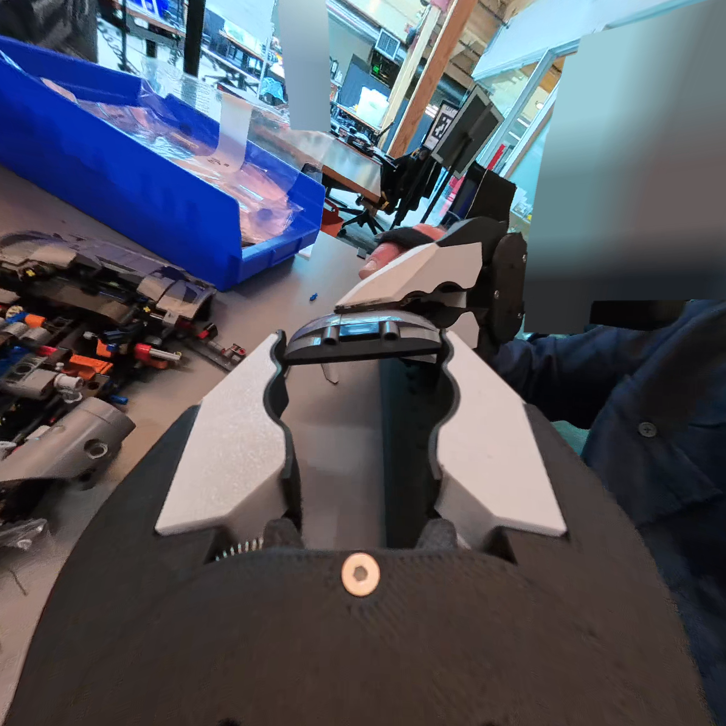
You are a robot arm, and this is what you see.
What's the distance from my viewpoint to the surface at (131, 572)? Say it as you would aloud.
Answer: Two inches.
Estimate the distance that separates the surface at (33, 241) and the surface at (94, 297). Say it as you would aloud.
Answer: Two inches.
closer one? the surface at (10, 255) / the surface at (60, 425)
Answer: The surface at (60, 425).
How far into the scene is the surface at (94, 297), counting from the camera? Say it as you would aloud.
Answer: Eight inches.
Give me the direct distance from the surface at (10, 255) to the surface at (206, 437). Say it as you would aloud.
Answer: Nine inches.
